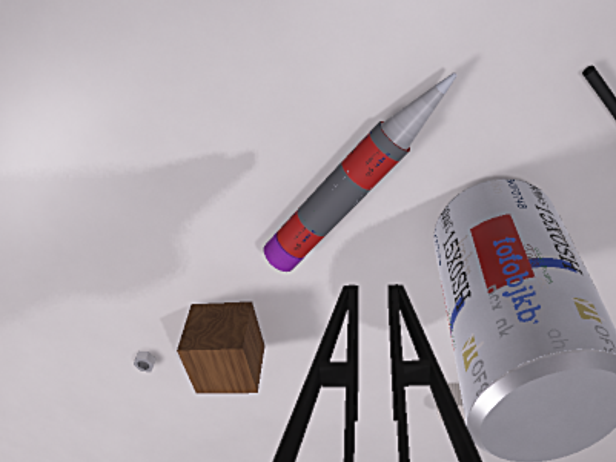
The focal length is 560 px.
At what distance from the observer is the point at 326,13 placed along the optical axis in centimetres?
22.5

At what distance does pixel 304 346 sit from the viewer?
13.36 inches

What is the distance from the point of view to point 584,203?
0.268 meters

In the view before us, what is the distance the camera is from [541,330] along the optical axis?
177mm

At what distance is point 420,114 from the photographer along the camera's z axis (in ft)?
0.764

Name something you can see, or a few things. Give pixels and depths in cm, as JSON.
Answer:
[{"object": "can", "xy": [527, 327], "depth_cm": 18.1}, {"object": "marker", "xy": [352, 180], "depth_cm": 25.0}, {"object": "nut", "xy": [145, 361], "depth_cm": 35.0}, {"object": "cube", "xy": [221, 347], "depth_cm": 29.3}]

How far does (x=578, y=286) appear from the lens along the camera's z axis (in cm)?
19.5

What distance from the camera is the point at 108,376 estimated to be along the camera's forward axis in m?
0.374
